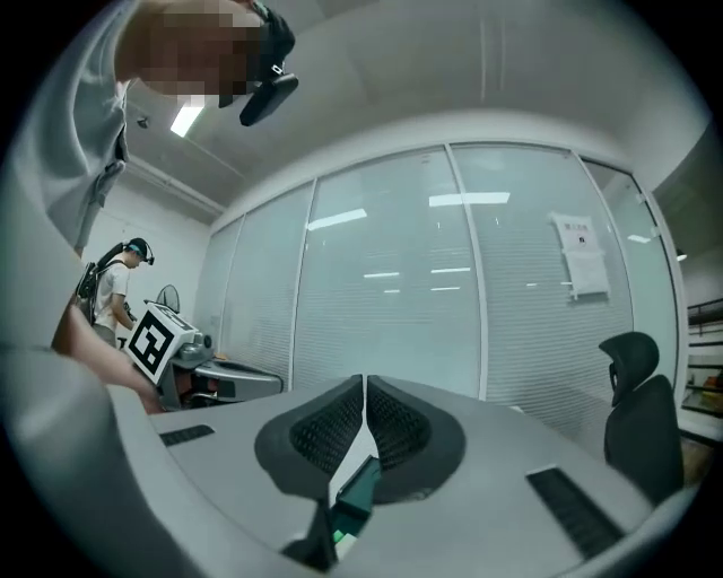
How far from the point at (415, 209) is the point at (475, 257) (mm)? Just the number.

464

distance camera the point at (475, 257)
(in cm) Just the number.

79.0

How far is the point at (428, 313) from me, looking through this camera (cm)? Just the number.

83.2

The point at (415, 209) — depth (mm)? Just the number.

975

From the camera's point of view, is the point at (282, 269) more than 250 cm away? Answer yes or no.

no

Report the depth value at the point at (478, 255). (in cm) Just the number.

78.4

